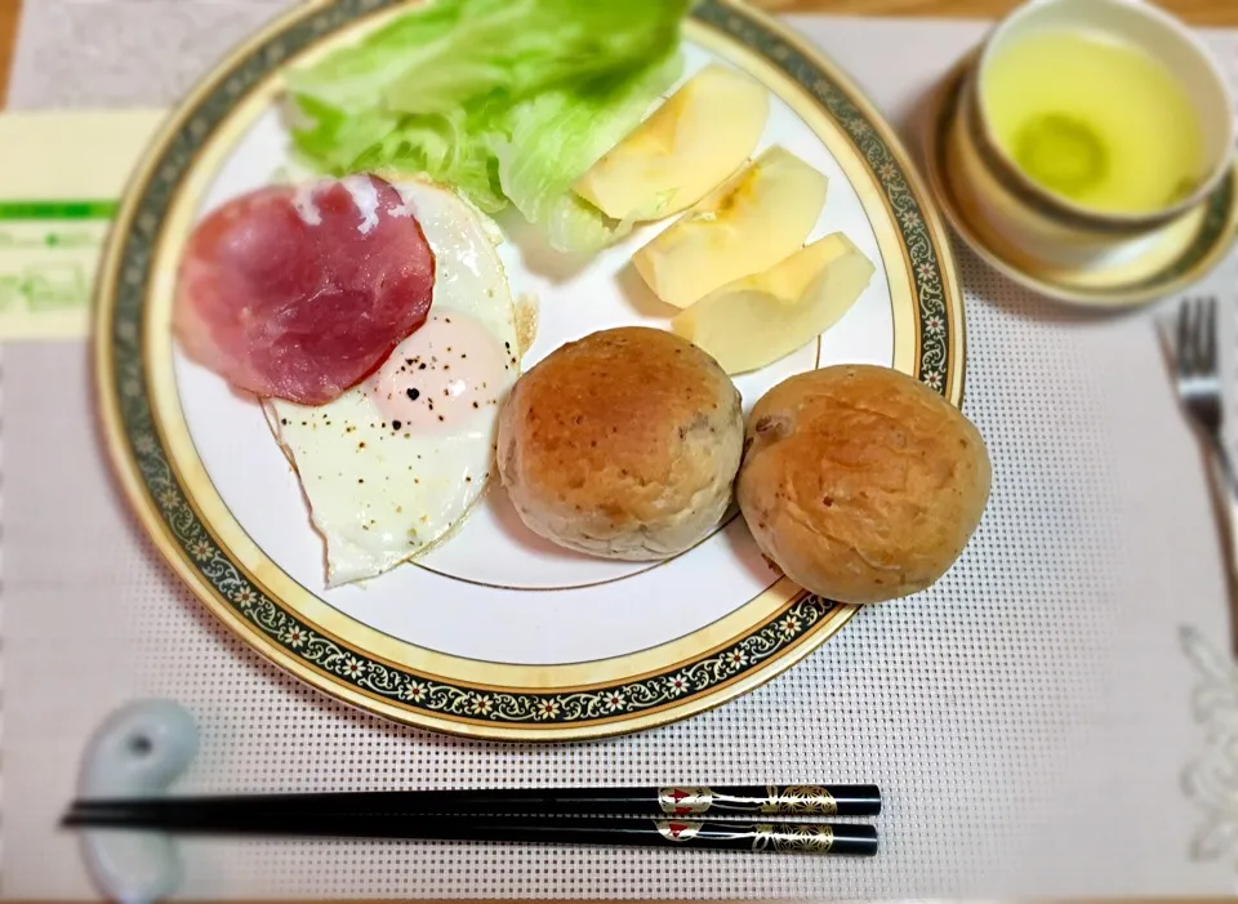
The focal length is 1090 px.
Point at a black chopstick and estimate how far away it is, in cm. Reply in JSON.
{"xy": [495, 827], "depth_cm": 30.3}
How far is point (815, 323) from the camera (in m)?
0.33
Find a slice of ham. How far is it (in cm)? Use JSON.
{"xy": [304, 286], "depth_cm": 33.6}
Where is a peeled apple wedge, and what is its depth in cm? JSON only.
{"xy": [776, 304], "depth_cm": 32.1}
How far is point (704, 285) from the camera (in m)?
0.33
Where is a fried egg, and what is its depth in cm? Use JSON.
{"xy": [414, 410], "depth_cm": 32.6}
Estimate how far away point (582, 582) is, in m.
0.32
